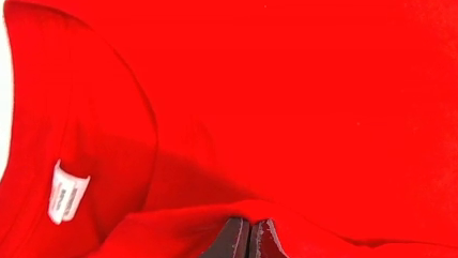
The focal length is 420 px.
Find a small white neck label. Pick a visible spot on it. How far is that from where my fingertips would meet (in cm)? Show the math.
Where the fingertips would meet: pixel (251, 221), depth ≈ 14.8 cm
Small white neck label: pixel (67, 193), depth ≈ 21.1 cm
Forward = object depth - fingertip depth = 21.1 - 14.8 = 6.3 cm
Right of the fingertips ≈ -9.7 cm
Down from the fingertips ≈ -0.4 cm
Total distance = √(forward² + right² + down²) = √(6.3² + (-9.7)² + (-0.4)²) = 11.6 cm
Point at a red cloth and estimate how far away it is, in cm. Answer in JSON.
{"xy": [353, 85], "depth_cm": 29.2}
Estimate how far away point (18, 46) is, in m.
0.208
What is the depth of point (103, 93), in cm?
22.7
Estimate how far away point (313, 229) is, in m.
0.304
